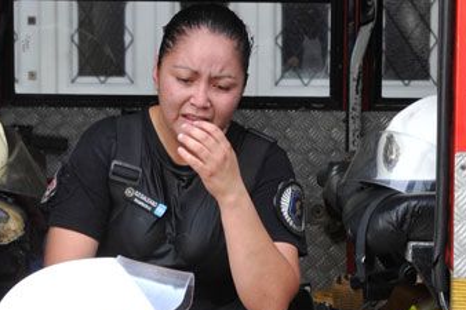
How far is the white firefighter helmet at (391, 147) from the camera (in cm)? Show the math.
Edges: (420, 98), (420, 194)
Actual span: about 25.0 cm
Span in pixels = 194 - 98 = 96 px
Focal length: about 2830 px
Distance from the camera = focal length * actual span / span in pixels = 2830 * 25.0 / 96 = 737.0 cm
